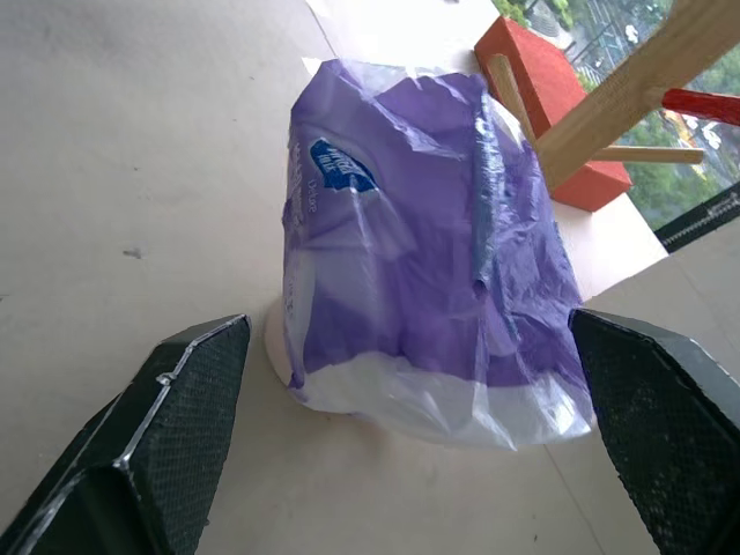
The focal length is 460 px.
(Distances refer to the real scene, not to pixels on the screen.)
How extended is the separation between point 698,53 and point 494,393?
22.9 centimetres

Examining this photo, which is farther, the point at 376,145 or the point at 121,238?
the point at 121,238

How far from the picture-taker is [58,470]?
2.21 inches

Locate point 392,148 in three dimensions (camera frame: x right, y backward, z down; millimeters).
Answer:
(8, -123, -35)

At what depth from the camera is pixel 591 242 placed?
51.7 cm

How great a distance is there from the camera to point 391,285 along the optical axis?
0.375 feet

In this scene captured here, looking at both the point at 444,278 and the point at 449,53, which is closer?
the point at 444,278

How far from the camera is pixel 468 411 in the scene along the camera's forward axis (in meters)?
0.121

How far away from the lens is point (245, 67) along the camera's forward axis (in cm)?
33.0

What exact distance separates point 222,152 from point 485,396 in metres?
0.226

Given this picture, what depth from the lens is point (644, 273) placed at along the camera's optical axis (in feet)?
1.245

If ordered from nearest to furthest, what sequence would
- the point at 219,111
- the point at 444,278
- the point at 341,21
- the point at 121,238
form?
the point at 444,278 < the point at 121,238 < the point at 219,111 < the point at 341,21

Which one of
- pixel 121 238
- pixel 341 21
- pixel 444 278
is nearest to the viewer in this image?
pixel 444 278

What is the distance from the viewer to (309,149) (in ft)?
0.429

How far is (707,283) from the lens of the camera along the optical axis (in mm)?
353

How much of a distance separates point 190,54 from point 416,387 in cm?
28.8

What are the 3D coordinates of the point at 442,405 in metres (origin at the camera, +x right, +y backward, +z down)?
(0.021, -0.122, 0.034)

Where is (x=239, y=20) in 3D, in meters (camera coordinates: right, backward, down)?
(-0.097, -0.354, -0.202)

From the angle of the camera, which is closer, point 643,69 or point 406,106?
point 406,106

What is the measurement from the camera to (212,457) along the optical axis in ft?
0.261

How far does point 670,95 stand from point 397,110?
0.197m

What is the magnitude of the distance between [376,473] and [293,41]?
339mm

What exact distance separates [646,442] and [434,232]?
0.064m
